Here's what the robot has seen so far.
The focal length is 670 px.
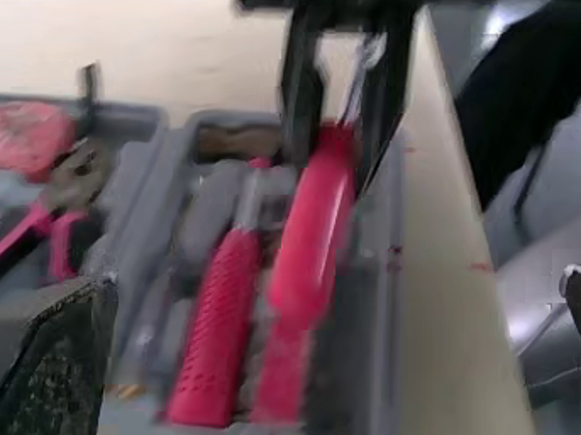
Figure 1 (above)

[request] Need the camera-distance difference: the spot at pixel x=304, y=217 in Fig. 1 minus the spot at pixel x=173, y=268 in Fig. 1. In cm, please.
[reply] -5.2 centimetres
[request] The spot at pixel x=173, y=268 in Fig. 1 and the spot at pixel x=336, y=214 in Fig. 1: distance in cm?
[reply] 8.5 centimetres
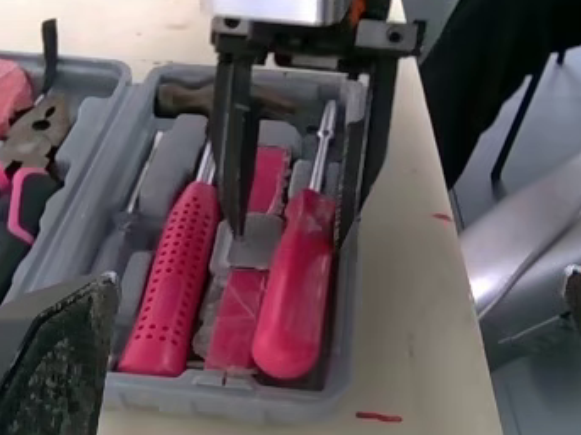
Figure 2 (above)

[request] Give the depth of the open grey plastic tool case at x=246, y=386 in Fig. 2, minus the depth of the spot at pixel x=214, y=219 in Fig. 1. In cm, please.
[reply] -7.3 centimetres
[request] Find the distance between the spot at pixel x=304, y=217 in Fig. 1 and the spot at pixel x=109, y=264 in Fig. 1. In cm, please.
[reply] 9.3 centimetres
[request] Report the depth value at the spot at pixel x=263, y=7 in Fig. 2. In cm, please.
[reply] 17.5 centimetres
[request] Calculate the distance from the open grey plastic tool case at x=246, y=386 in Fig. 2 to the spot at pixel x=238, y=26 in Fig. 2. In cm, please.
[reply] 12.1 centimetres
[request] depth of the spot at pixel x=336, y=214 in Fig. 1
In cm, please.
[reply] 23.5 centimetres
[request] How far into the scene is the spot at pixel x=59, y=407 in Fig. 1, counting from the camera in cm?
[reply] 7.7 centimetres
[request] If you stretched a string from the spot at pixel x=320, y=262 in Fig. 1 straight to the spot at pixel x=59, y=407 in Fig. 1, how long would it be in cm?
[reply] 14.8 centimetres
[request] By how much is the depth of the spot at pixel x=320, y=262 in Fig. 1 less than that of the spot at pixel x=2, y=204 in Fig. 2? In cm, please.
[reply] 6.9 centimetres
